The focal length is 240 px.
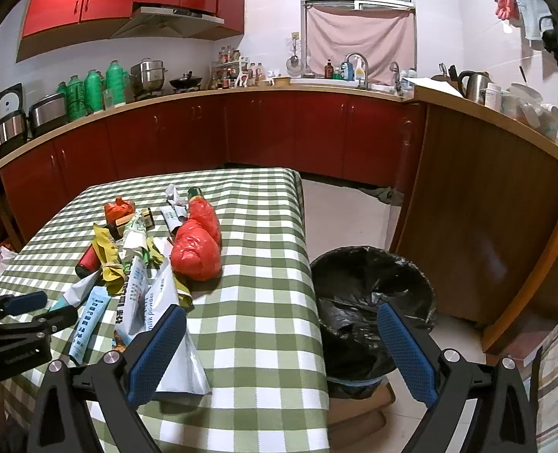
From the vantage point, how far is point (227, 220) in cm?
28.2

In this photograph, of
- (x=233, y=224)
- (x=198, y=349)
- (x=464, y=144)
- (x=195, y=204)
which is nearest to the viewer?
(x=198, y=349)

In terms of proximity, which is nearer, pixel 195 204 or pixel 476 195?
pixel 195 204

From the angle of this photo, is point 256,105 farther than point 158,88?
Yes

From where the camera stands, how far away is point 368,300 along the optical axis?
15.80 inches

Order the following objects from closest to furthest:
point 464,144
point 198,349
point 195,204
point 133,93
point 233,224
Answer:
point 198,349 → point 195,204 → point 233,224 → point 464,144 → point 133,93

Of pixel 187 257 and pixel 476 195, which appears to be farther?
pixel 476 195

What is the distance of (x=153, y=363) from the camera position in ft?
0.225

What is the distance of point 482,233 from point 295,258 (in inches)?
25.83

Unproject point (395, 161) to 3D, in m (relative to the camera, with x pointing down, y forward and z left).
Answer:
(-0.487, 1.534, -0.842)

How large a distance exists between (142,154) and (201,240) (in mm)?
1445

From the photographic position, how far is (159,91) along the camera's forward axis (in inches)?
57.44

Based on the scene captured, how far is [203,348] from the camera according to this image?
5.62 inches

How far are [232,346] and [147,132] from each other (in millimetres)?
1544

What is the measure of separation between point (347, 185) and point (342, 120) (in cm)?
53.4

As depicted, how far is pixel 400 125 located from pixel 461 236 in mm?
1137

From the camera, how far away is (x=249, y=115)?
5.984ft

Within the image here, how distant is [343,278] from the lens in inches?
16.55

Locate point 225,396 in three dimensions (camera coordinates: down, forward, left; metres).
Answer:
(0.101, 0.112, 0.033)

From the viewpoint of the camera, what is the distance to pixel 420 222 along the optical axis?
607mm

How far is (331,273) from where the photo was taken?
0.409 meters

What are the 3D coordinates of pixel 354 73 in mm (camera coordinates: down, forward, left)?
(-1419, 1777, -685)

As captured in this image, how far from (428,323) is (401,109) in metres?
1.539
